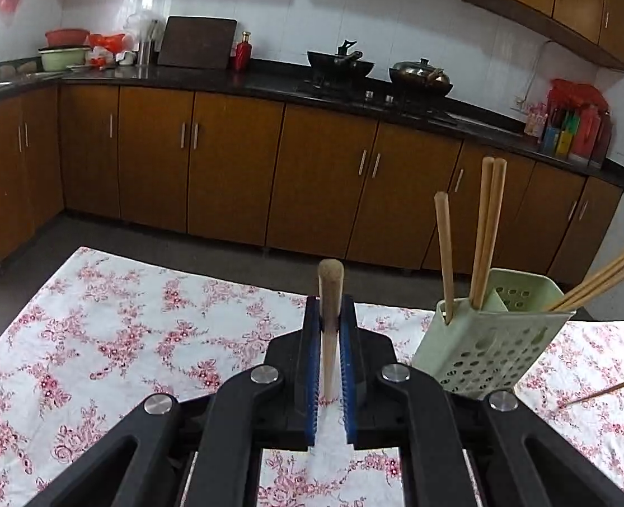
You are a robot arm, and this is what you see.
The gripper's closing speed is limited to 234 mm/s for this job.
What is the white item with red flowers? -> It is a floral cloth covering the table.
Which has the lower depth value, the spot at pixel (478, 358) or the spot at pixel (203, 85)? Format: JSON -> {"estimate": "spot at pixel (478, 358)"}
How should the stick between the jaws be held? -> Gently but firmly, kept upright.
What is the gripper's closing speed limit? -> The closing speed limit is 234 mm/s.
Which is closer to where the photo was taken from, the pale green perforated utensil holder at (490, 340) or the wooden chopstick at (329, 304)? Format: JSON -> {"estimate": "wooden chopstick"}
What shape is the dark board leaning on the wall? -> Flat and rectangular.
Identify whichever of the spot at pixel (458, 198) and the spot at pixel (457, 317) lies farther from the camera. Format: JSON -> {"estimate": "spot at pixel (458, 198)"}
